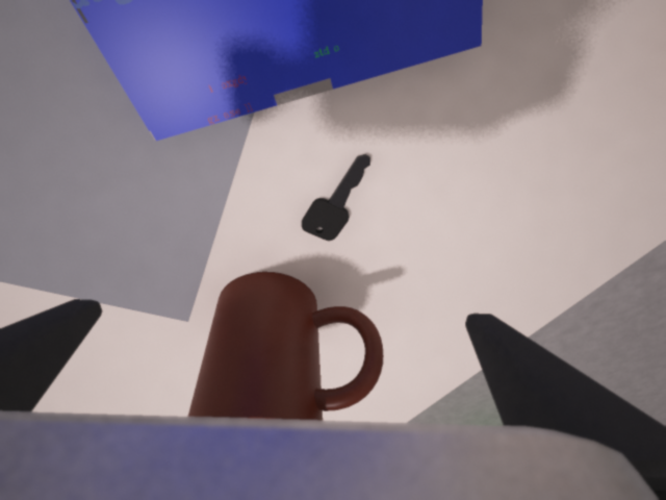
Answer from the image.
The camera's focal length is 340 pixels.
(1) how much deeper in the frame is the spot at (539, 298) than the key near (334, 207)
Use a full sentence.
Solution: From the camera, the spot at (539, 298) is more distant than the key near (334, 207) by 2.5 inches.
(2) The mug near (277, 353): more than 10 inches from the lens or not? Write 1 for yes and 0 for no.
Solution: 0
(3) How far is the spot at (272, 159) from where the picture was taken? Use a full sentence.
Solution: The estimated depth of the spot at (272, 159) from the camera is 6.3 inches.
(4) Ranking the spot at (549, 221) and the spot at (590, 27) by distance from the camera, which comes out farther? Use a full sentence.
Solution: Of the spot at (549, 221) and the spot at (590, 27), the more remote from the camera is the spot at (549, 221).
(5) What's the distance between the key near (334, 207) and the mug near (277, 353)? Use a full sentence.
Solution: The distance separating the key near (334, 207) and the mug near (277, 353) is roughly 3.1 inches.
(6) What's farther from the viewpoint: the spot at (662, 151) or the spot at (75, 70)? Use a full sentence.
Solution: Between the spot at (662, 151) and the spot at (75, 70), the greater distance from the camera belongs to the spot at (662, 151).
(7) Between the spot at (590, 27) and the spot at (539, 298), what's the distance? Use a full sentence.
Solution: The estimated distance from the spot at (539, 298) to the spot at (590, 27) is 6.6 inches.
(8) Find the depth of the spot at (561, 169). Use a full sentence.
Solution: The camera is separated from the spot at (561, 169) by 6.9 inches.
